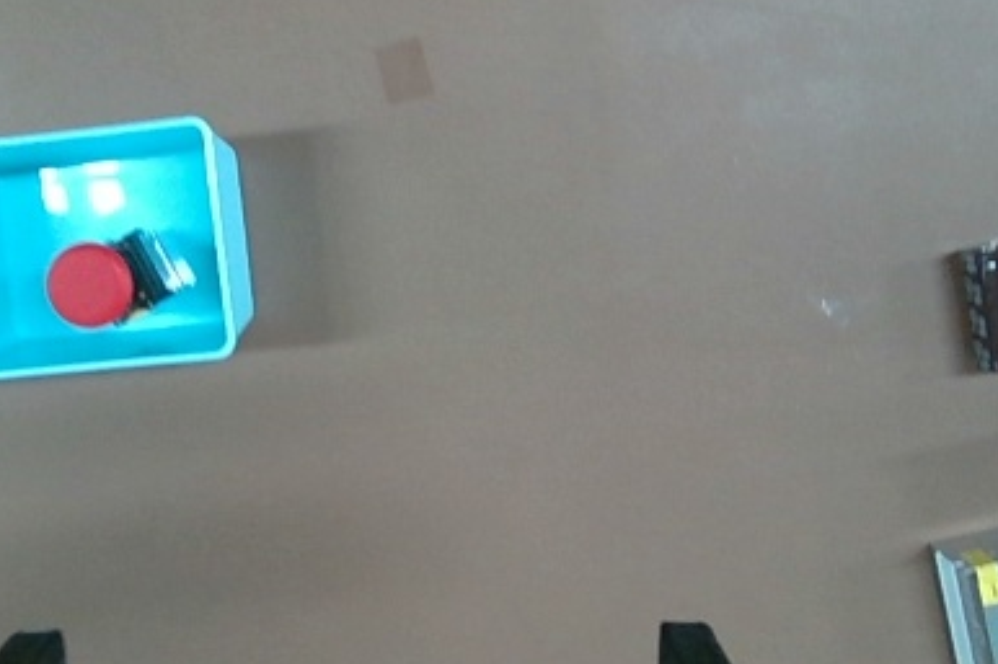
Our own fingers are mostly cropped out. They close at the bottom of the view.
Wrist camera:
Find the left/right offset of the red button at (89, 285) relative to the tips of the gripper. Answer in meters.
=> Left by 0.142 m.
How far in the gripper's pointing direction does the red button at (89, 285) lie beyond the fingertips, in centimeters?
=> 28.2 cm.
